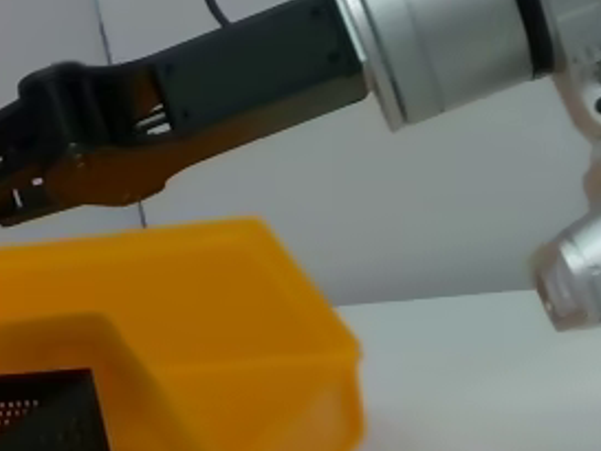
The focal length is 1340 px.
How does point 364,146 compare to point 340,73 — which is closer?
point 340,73

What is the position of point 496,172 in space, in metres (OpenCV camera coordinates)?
(0.126, -0.034, 0.868)

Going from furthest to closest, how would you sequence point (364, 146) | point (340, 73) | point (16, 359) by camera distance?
1. point (364, 146)
2. point (16, 359)
3. point (340, 73)

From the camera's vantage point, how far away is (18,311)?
0.599m

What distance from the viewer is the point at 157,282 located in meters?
0.572

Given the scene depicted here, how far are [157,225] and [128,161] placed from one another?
0.591 metres

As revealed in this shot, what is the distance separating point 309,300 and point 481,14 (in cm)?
25.2

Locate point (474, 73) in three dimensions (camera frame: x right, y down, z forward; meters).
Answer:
(0.043, -0.037, 0.330)

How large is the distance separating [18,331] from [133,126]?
13.4cm

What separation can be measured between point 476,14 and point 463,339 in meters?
0.452

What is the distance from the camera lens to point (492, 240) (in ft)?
2.880

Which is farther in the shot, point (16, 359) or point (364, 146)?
point (364, 146)

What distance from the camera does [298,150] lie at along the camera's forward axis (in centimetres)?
89.3

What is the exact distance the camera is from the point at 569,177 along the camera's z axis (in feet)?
2.817

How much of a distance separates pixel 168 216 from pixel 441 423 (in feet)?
1.129

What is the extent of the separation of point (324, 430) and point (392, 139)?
38.7cm

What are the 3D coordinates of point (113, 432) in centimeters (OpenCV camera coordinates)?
(-6.2, 6.8, 44.4)

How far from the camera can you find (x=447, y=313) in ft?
2.670

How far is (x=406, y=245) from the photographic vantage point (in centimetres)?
89.1

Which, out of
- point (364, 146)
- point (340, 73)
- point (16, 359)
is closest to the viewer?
point (340, 73)

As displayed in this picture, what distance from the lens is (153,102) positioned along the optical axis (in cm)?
33.5

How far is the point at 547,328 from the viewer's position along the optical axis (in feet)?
2.443
